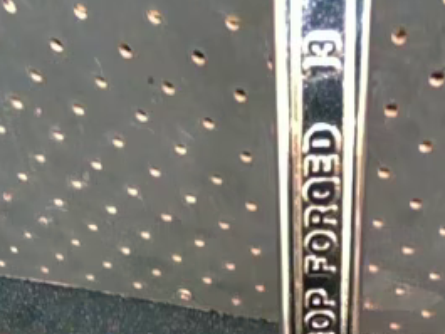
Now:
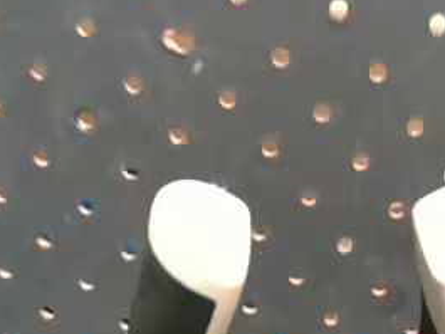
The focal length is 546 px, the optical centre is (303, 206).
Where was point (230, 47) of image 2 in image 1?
out of view
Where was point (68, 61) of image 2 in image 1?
out of view
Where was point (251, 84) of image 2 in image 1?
out of view
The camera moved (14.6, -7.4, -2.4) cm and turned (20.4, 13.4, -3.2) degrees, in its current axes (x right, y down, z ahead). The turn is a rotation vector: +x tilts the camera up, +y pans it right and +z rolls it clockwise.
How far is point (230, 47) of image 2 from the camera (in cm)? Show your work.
Same point in image 1: out of view, so can't triangulate
Estimated depth ≈ 14.1 cm
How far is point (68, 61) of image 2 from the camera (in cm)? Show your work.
Same point in image 1: out of view, so can't triangulate
Estimated depth ≈ 14.3 cm
